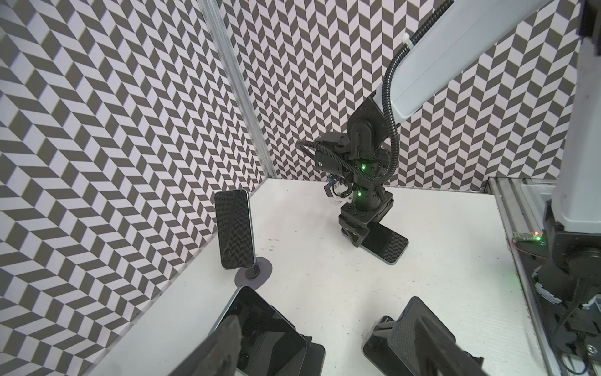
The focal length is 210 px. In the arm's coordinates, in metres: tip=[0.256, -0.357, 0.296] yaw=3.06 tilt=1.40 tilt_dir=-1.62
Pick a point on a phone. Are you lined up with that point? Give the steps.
Phone: pixel (260, 325)
Where the gripper would land if it went straight down: below the image
Error right in the image ≈ -0.110 m
Error up in the image ≈ 0.082 m
Image right, in the arm's axes = (cos(yaw), sin(yaw)) = (cos(3.06), sin(3.06)) = (-0.997, 0.082)
Image up, in the arm's axes = (-sin(yaw), cos(yaw)) = (-0.082, -0.997)
Move = error right · image right + error up · image up = -0.110 · (-0.997, 0.082) + 0.082 · (-0.082, -0.997) = (0.103, -0.091) m
Target = tip + move = (0.256, -0.357) + (0.103, -0.091) = (0.359, -0.448) m
Length of the move = √(0.103² + (-0.091)²) = 0.137 m
Lined up (within 0.02 m)? 0.137 ≥ 0.02, so no
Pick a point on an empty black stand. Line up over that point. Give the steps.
Empty black stand: pixel (406, 335)
Where the gripper would land if it went straight down: below the image
Error right in the image ≈ 0.064 m
Error up in the image ≈ 0.064 m
Image right, in the arm's axes = (cos(yaw), sin(yaw)) = (cos(3.06), sin(3.06)) = (-0.997, 0.082)
Image up, in the arm's axes = (-sin(yaw), cos(yaw)) = (-0.082, -0.997)
Move = error right · image right + error up · image up = 0.064 · (-0.997, 0.082) + 0.064 · (-0.082, -0.997) = (-0.069, -0.059) m
Target = tip + move = (0.256, -0.357) + (-0.069, -0.059) = (0.187, -0.416) m
Length of the move = √((-0.069)² + (-0.059)²) = 0.091 m
Lined up already (within 0.02 m)? 0.091 ≥ 0.02, so no
